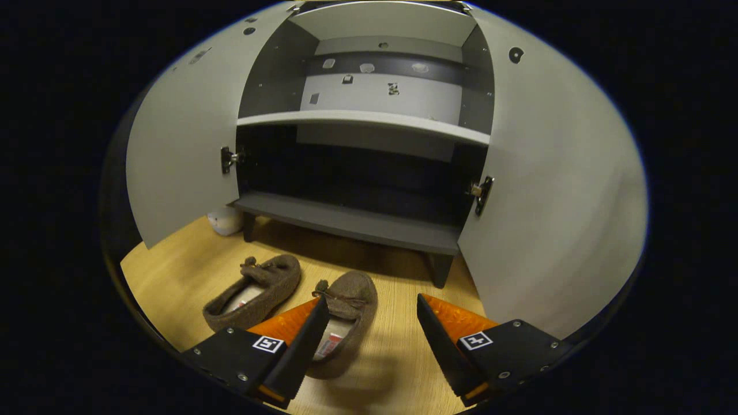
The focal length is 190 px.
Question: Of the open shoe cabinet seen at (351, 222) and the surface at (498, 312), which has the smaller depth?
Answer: The surface at (498, 312)

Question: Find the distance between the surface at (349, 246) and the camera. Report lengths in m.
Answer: About 0.452 m

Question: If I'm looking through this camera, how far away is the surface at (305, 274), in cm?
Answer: About 34.5 cm

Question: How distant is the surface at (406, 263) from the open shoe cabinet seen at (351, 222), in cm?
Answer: About 18.7 cm

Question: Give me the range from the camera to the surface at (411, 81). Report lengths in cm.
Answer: About 40.1 cm

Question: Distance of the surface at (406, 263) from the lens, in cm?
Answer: About 41.8 cm

